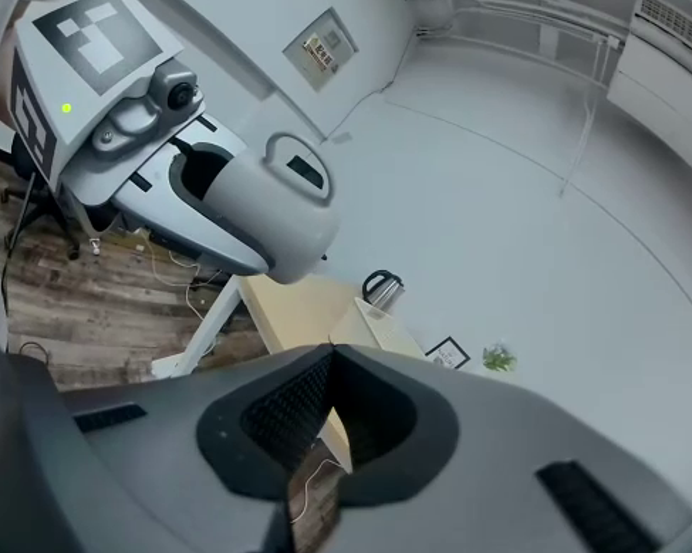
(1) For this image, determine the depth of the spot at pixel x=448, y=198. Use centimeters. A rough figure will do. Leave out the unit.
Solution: 137
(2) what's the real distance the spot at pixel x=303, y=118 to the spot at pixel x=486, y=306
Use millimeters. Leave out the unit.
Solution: 2054
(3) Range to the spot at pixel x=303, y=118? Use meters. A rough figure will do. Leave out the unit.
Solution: 1.59
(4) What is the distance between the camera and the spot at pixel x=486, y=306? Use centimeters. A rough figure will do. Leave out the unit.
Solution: 119
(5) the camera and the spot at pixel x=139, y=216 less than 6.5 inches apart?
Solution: Yes.
